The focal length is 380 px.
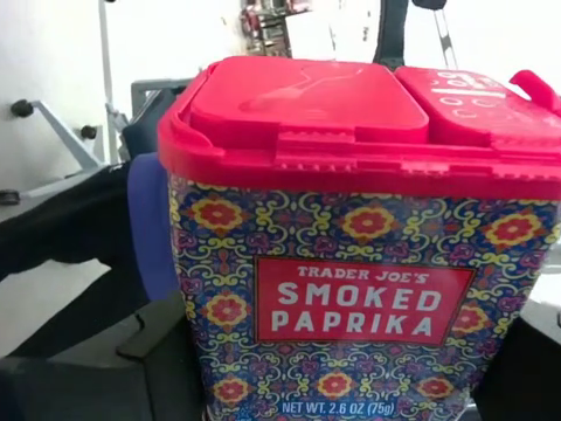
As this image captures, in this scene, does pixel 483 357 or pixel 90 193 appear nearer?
pixel 483 357

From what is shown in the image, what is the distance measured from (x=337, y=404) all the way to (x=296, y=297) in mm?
33

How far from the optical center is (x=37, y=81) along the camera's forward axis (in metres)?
1.66

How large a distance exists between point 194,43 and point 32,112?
102.92 inches

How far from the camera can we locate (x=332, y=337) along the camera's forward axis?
67 millimetres

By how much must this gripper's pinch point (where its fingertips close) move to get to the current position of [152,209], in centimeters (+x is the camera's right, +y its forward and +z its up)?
(-25.9, 62.6, 2.1)

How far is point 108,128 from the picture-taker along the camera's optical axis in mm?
2064

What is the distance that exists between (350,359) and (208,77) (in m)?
0.06

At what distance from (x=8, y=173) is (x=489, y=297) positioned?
169.8cm

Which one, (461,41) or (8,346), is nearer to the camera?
(8,346)

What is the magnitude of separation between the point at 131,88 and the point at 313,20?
13.047ft

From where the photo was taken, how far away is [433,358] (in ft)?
0.23

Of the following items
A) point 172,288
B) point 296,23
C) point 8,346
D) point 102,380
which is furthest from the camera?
point 296,23

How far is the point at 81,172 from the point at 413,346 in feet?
6.01

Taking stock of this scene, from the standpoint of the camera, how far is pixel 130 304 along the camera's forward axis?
78.1cm

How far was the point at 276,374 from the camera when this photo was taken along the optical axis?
0.238ft

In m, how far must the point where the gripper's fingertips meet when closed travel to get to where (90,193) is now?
0.80

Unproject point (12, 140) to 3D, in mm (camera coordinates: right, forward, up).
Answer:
(-996, 1455, 258)

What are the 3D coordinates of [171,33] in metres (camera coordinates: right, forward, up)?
(-0.926, 3.275, 1.507)

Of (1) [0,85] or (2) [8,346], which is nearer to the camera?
(2) [8,346]

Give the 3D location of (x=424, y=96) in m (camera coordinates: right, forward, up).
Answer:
(0.024, 0.061, 0.019)

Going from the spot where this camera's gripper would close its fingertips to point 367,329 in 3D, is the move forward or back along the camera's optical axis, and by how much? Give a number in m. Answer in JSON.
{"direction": "back", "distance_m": 0.043}

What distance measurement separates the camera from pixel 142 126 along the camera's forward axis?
4.420 feet

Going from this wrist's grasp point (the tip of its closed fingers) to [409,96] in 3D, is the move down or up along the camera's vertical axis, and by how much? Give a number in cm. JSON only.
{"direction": "up", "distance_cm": 3.9}

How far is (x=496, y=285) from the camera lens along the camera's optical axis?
2.30 inches

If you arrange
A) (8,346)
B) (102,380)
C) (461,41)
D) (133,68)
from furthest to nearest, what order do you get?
(461,41) > (133,68) > (8,346) > (102,380)

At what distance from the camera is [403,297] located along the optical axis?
0.06m
